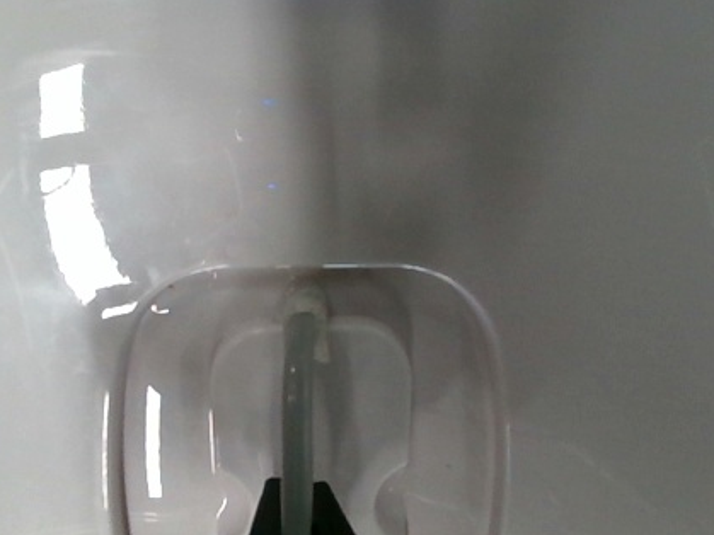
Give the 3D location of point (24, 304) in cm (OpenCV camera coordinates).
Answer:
(-10.4, 1.1, 20.4)

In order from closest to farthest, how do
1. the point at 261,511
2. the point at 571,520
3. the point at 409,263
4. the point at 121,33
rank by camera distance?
the point at 261,511
the point at 121,33
the point at 409,263
the point at 571,520

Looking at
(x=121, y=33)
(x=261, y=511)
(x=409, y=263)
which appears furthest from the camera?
(x=409, y=263)

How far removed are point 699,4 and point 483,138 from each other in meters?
0.079

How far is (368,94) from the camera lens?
7.79 inches

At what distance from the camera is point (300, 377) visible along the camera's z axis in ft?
0.592

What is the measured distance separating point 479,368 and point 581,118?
8.7cm

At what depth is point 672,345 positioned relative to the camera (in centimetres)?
23.5

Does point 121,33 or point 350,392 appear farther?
point 350,392

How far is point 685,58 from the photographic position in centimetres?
21.0

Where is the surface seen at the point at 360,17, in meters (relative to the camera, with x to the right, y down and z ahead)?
(0.001, -0.073, 0.192)

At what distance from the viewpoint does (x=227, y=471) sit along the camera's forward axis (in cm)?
20.9

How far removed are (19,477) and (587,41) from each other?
22.8 centimetres

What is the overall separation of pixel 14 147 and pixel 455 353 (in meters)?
0.152

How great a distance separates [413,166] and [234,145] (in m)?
0.055

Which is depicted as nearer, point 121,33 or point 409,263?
point 121,33

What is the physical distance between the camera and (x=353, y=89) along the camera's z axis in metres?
0.197

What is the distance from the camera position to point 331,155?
0.660ft

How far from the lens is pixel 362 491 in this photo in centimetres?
21.8

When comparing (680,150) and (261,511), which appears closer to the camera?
(261,511)

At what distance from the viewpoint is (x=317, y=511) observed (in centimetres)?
14.5

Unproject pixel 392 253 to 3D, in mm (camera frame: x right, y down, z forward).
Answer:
(11, -5, 212)

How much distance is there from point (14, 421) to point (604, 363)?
198 mm
